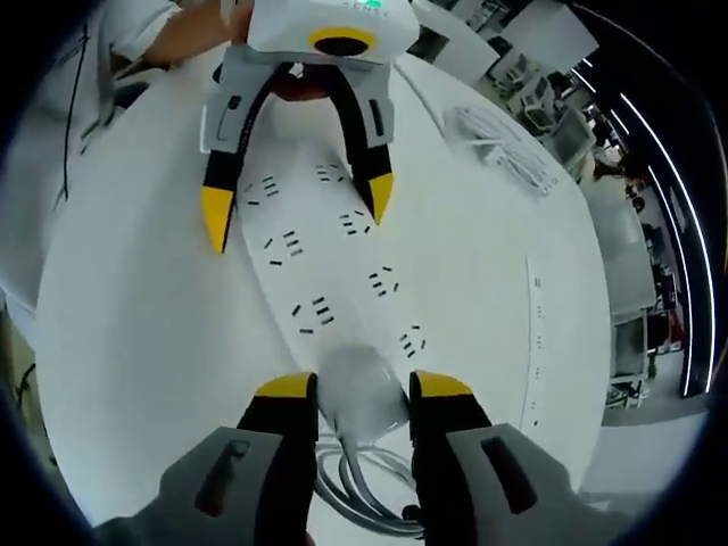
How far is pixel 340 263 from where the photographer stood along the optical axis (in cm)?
15.2

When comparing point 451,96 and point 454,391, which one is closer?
point 454,391

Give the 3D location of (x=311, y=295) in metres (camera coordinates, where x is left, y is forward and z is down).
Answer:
(0.032, 0.143, 0.014)

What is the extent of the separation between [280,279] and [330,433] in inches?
4.80

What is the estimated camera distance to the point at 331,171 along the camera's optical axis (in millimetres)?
169

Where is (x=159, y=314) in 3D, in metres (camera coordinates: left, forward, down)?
(0.148, 0.127, 0.031)

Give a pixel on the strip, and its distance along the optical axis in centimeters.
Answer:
(329,262), 15.0 centimeters

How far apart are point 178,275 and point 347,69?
0.180 metres

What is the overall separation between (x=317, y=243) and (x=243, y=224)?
0.055 metres

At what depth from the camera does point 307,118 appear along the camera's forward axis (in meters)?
0.214

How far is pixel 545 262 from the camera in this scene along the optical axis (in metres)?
0.302

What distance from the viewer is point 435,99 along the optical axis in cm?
31.7

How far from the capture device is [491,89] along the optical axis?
7.919 ft

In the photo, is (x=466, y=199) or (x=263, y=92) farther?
(x=466, y=199)

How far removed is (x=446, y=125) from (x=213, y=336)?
385 millimetres

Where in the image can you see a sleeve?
(139, 25)

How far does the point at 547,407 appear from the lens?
0.771ft

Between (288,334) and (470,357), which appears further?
(470,357)

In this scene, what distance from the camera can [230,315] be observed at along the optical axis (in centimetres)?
14.7

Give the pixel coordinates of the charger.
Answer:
(362, 386)
